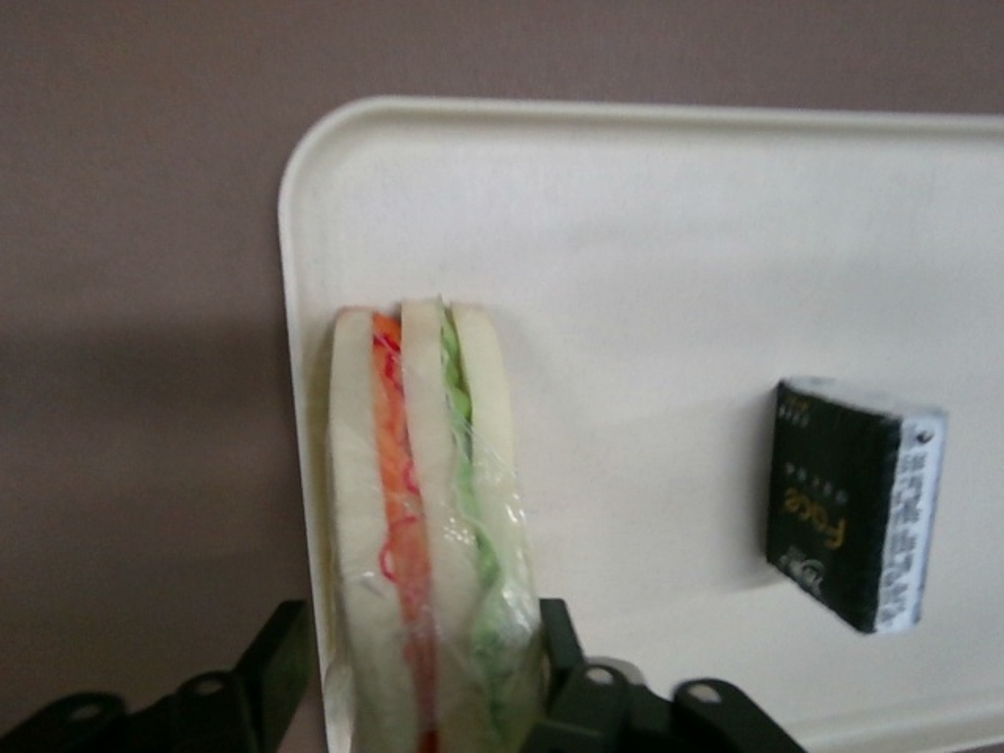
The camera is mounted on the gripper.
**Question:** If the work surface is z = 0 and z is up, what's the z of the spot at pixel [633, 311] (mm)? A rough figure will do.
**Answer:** 0 millimeters

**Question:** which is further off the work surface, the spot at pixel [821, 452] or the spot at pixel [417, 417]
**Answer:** The spot at pixel [417, 417]

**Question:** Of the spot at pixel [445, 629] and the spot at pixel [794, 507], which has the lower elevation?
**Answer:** The spot at pixel [794, 507]

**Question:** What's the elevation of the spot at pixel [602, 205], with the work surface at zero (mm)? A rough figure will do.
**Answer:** 0 millimeters

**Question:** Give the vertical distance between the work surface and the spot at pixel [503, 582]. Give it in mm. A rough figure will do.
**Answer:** 81 millimeters

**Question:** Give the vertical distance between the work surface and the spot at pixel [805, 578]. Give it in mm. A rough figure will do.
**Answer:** 29 millimeters

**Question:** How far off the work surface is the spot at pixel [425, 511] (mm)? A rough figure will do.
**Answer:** 71 millimeters

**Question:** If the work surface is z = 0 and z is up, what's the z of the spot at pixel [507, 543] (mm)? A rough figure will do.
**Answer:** 76 millimeters

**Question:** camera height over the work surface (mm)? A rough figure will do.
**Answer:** 203 millimeters

